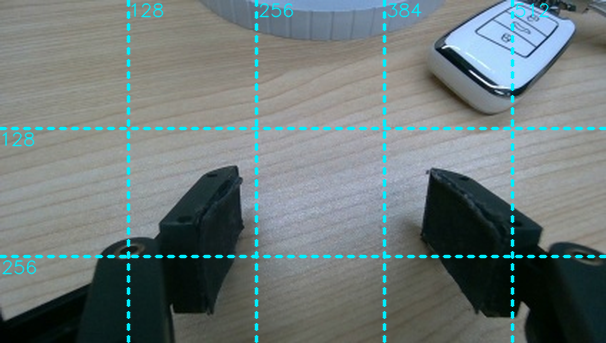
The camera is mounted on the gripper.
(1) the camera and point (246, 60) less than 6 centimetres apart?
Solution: no
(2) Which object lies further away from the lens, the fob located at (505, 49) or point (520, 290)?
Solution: the fob located at (505, 49)
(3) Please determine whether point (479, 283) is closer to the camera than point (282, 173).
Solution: yes
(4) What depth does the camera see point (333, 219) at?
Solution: 10.9 centimetres
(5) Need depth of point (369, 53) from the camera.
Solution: 15.2 centimetres
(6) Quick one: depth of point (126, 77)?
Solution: 14.3 centimetres
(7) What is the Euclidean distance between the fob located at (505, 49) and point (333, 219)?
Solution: 10.0 centimetres
